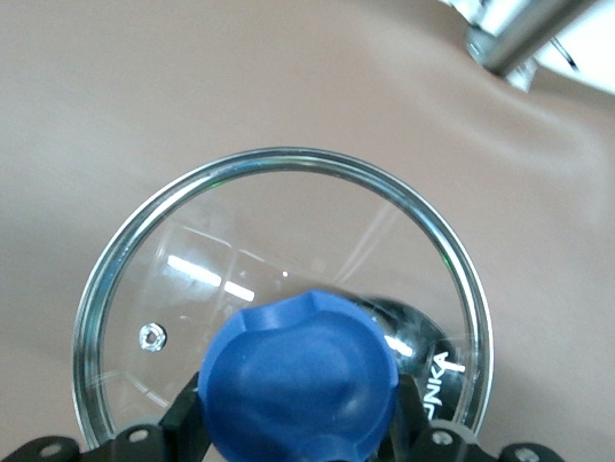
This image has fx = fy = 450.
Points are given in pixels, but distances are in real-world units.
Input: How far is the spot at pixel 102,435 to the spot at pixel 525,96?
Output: 50.6 cm
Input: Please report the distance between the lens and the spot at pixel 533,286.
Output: 46.9 cm
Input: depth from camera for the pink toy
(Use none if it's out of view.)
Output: none
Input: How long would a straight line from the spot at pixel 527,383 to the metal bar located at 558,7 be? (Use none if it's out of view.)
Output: 36.5 cm
